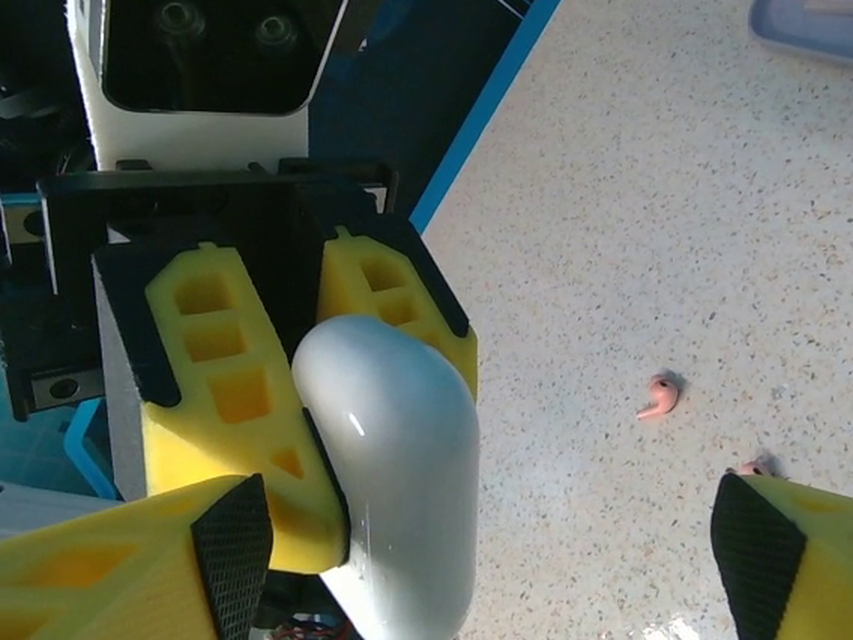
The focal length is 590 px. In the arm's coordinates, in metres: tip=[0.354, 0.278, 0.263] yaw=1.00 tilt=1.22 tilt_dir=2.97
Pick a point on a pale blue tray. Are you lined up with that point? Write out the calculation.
Pale blue tray: pixel (841, 32)
Where the gripper would land, going straight down: (491, 503)
Error right in the picture ≈ 0.062 m
Error up in the picture ≈ 0.307 m
Picture right, in the arm's axes = (cos(yaw), sin(yaw)) = (cos(1.00), sin(1.00)) = (0.540, 0.841)
Picture up, in the arm's axes = (-sin(yaw), cos(yaw)) = (-0.841, 0.540)
Move = error right × picture right + error up × picture up = 0.062 × (0.540, 0.841) + 0.307 × (-0.841, 0.540) = (-0.225, 0.218) m
New position = tip + move = (0.354, 0.278) + (-0.225, 0.218) = (0.129, 0.496) m
Distance to move = √((-0.225)² + 0.218²) = 0.313 m
Lined up (within 0.02 m)? 0.313 ≥ 0.02, so no
